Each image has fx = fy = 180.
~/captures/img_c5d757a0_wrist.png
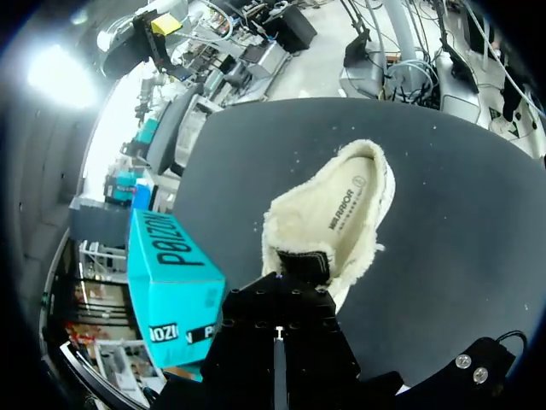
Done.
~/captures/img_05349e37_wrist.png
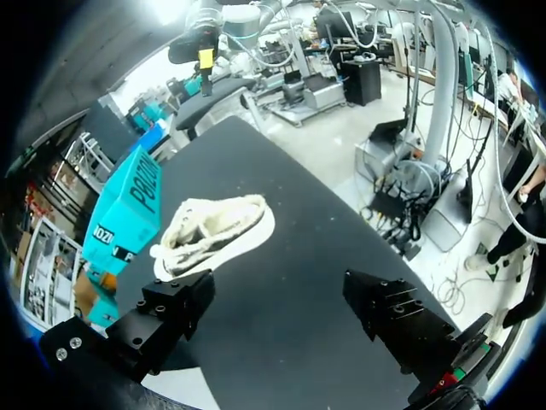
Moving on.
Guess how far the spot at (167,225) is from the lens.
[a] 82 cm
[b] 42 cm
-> b
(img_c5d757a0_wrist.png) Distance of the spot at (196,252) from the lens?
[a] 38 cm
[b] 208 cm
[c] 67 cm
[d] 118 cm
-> a
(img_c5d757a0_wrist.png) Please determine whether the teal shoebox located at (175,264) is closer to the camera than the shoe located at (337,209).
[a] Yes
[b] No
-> b
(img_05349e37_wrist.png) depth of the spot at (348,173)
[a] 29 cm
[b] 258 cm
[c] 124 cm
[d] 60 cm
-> c
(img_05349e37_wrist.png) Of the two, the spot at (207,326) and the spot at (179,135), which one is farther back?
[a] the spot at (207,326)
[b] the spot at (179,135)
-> b
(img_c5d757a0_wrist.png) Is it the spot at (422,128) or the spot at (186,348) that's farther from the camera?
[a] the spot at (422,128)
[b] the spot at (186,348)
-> b
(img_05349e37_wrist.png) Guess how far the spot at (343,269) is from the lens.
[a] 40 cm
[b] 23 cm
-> b
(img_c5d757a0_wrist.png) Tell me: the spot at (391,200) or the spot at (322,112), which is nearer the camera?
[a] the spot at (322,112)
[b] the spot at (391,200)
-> b
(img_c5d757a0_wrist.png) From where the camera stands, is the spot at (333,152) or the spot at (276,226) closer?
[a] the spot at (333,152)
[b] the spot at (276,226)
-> b
